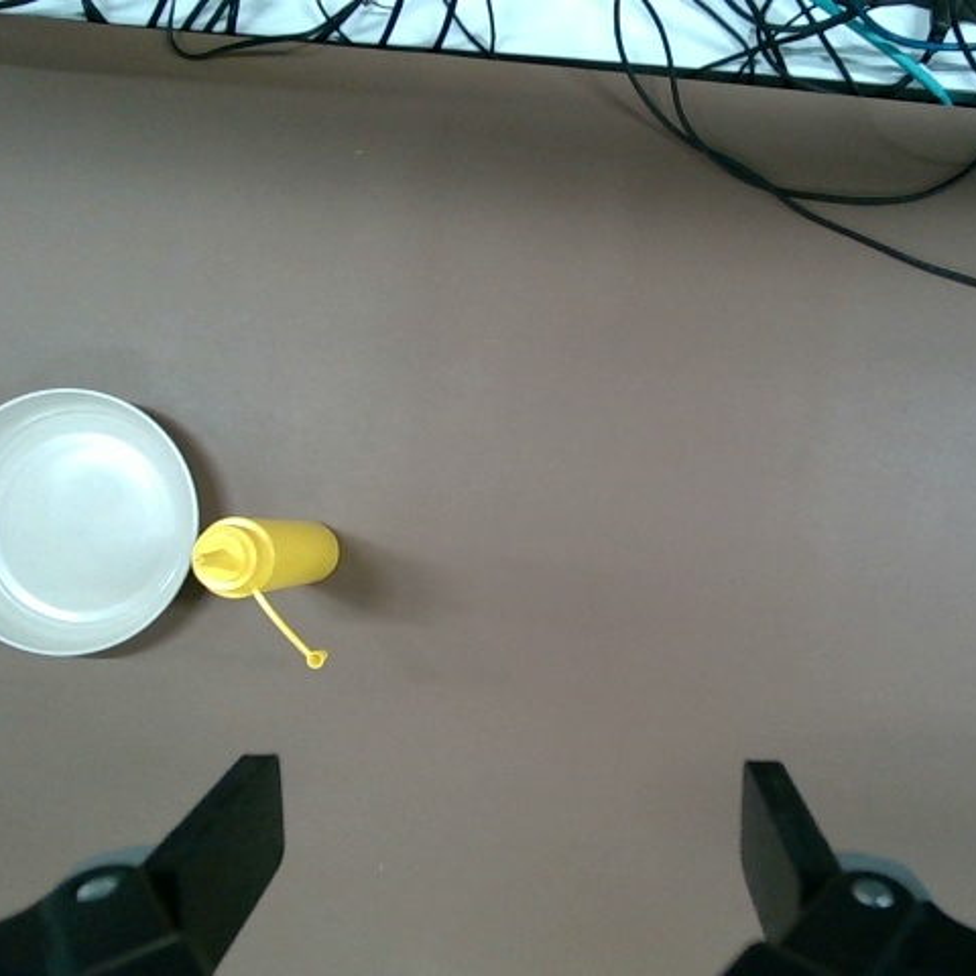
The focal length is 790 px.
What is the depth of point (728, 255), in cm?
60.7
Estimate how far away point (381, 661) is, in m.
0.598
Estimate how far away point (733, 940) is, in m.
0.587
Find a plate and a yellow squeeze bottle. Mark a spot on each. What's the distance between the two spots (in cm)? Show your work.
Plate: pixel (66, 509), depth ≈ 59.8 cm
Yellow squeeze bottle: pixel (247, 558), depth ≈ 45.3 cm
Offset across the image ≈ 20.2 cm
Depth offset = 59.8 − 45.3 = 14.5 cm
Straight-line distance = √(offset across the image² + depth offset²) = √(20.2² + 14.5²) = 24.9 cm
